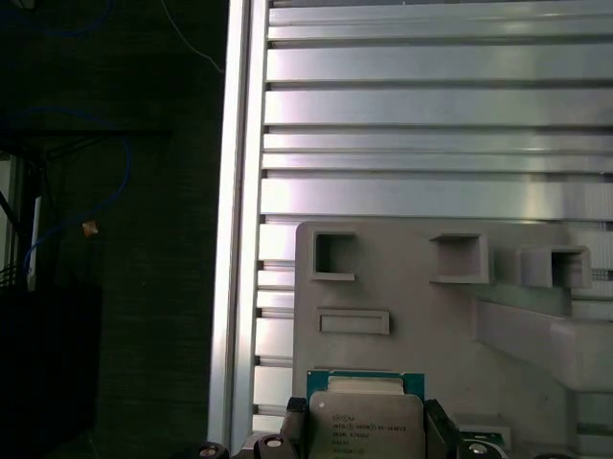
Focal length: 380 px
Taking 0.084 m as the threshold, is the cpu at (364, 414) beyond it from the camera? Yes or no?
=> yes
How far away does the grey plastic fixture block at (402, 288) sit from the point where this was shot? Round it.
=> 0.30 m
Give the depth of the surface at (35, 172) relative to the camera. Round it.
=> 1.11 m
Given the surface at (147, 36) and the surface at (582, 71), return the one closer to the camera.
=> the surface at (582, 71)
Checking: how far is the surface at (460, 180) from my camera right now? Round it.
=> 0.31 m
